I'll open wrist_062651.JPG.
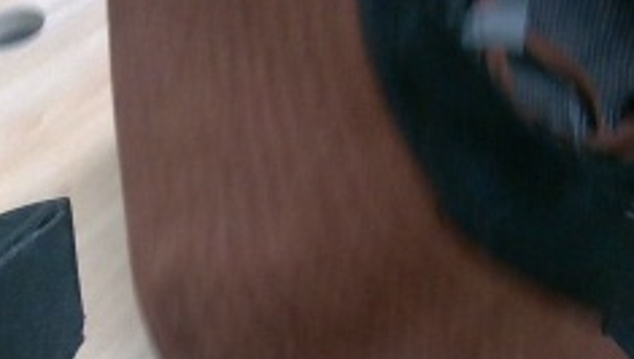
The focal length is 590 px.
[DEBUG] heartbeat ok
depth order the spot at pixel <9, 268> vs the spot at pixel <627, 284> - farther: the spot at pixel <627, 284>
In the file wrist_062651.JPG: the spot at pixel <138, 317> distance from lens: 25.8 centimetres
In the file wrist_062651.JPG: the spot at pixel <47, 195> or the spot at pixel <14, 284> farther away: the spot at pixel <47, 195>
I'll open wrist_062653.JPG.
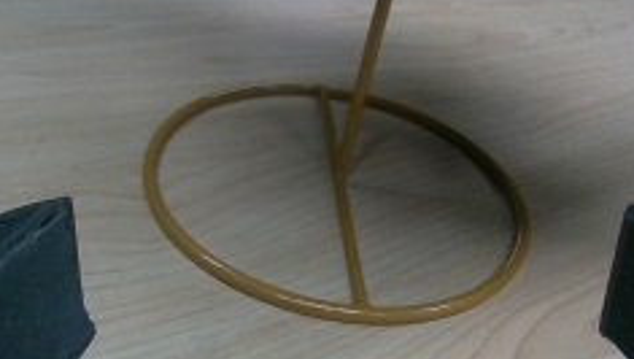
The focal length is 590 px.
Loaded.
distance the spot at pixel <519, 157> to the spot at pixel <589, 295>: 9.6 centimetres
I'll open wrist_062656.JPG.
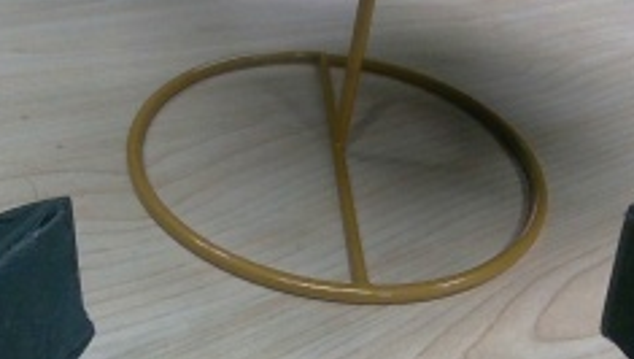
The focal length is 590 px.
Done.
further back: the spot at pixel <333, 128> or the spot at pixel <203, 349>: the spot at pixel <333, 128>
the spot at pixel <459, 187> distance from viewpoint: 23.0 centimetres
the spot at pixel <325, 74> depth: 28.9 centimetres
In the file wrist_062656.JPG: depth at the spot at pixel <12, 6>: 31.1 centimetres
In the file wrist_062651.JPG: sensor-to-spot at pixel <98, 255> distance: 28.1 centimetres
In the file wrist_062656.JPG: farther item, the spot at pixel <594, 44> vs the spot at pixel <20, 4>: the spot at pixel <594, 44>
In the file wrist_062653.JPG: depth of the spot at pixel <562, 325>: 20.5 centimetres
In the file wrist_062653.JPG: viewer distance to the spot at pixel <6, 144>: 23.5 centimetres
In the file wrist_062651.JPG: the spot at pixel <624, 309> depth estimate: 9.4 centimetres
